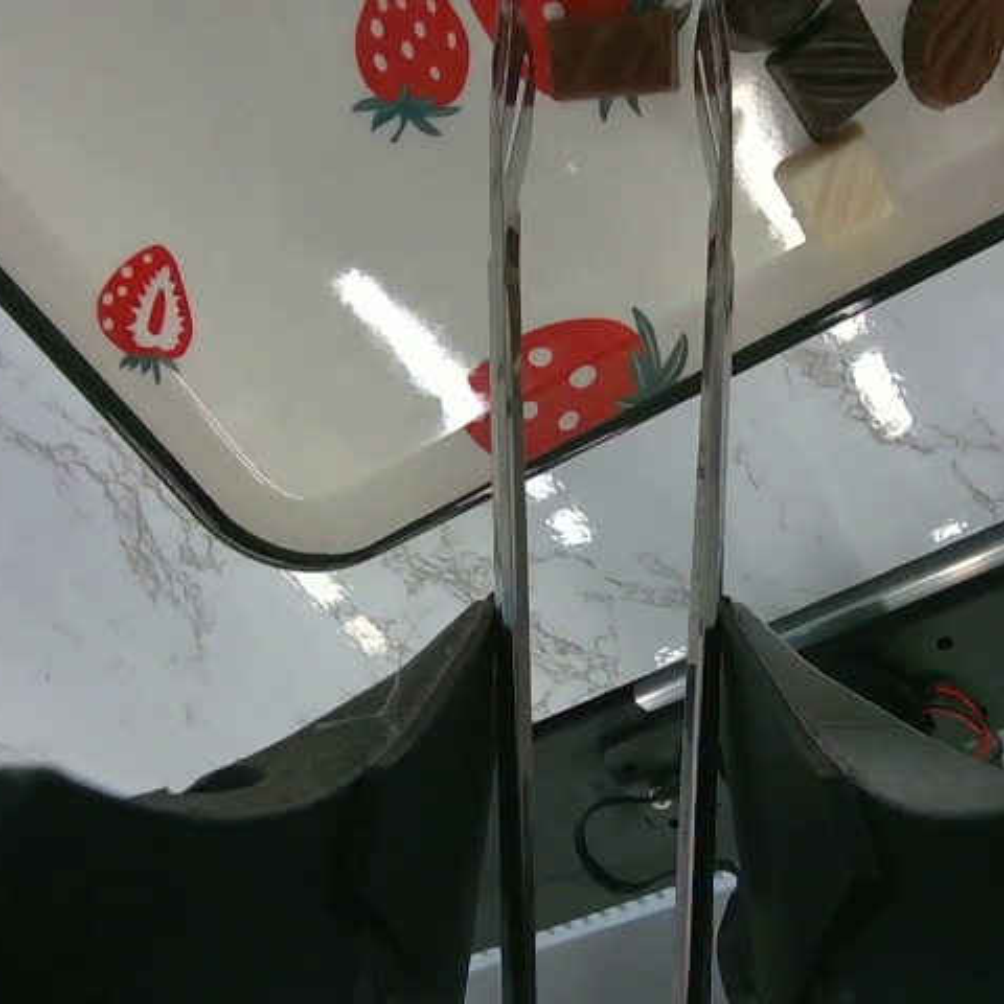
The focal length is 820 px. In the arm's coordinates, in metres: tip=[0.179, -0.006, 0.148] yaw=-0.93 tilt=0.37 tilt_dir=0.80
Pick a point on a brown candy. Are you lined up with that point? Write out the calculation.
Brown candy: pixel (952, 36)
Spot straight below the gripper: (636, 373)
Offset right in the image ≈ 0.081 m
Offset up in the image ≈ 0.095 m
Image right, in the arm's axes = (cos(yaw), sin(yaw)) = (cos(-0.93), sin(-0.93)) = (0.598, -0.802)
Image up, in the arm's axes = (-sin(yaw), cos(yaw)) = (0.802, 0.598)
Move = offset right × image right + offset up × image up = 0.081 × (0.598, -0.802) + 0.095 × (0.802, 0.598) = (0.125, -0.008) m
Target = tip + move = (0.179, -0.006) + (0.125, -0.008) = (0.304, -0.014) m
Length of the move = √(0.125² + (-0.008)²) = 0.125 m
Lined up (within 0.02 m)? 0.125 ≥ 0.02, so no
